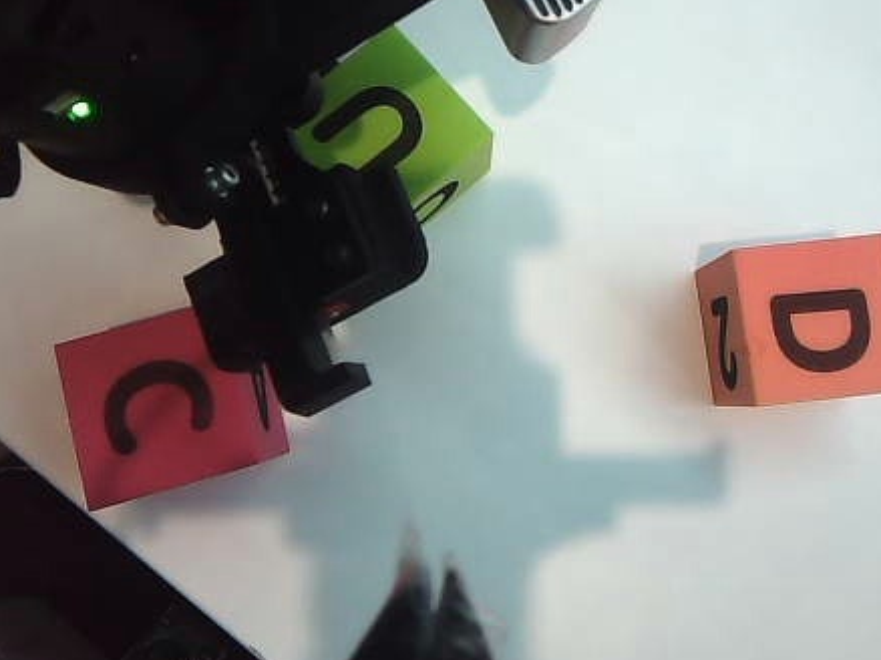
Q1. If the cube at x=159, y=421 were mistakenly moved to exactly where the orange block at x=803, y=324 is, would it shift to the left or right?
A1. right

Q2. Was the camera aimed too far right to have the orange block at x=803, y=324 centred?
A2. no

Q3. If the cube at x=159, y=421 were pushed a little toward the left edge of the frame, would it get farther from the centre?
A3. yes

